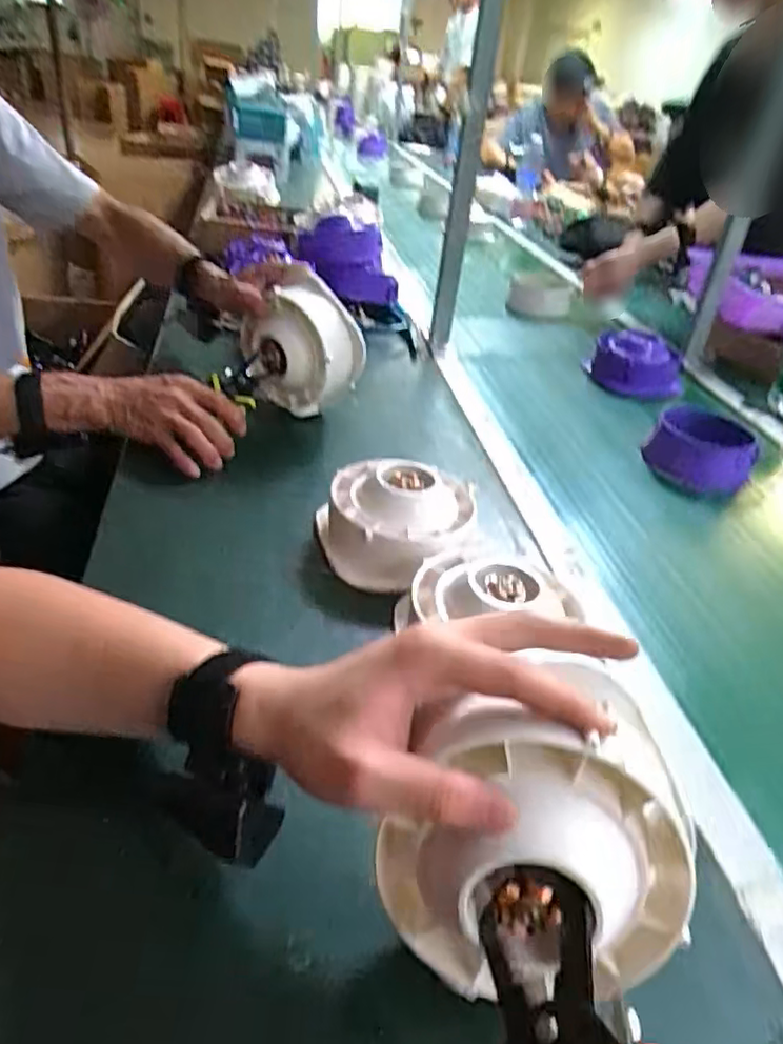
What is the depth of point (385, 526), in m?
0.551
